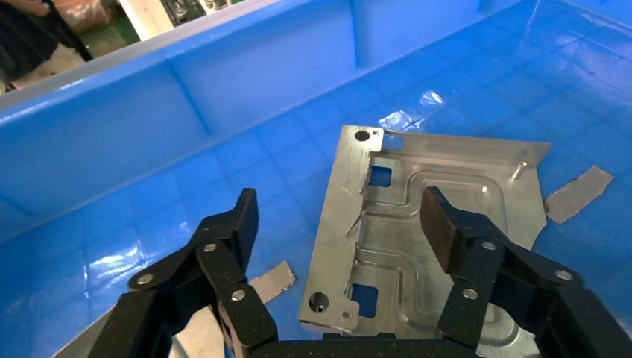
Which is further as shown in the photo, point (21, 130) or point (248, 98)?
point (248, 98)

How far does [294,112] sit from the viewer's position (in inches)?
14.05

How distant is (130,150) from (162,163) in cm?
3.3

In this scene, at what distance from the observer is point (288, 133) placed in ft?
1.109

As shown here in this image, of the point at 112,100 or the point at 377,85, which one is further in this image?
the point at 377,85

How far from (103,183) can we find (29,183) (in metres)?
0.055

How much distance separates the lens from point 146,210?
0.999ft

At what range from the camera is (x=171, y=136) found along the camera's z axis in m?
0.316

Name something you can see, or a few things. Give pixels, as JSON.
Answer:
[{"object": "silver bracket", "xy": [397, 235]}]

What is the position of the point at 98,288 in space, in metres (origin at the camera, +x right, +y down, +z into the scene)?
(-0.178, 0.086, 0.262)

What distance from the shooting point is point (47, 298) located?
264mm

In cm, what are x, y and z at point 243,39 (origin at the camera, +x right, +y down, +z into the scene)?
(-6.4, -12.6, 28.2)

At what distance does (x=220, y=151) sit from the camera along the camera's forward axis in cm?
33.8

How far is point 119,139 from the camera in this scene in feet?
0.962

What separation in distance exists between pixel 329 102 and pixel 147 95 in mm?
179

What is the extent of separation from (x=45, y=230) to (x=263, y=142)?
0.744ft

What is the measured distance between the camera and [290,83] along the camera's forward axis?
0.338 meters
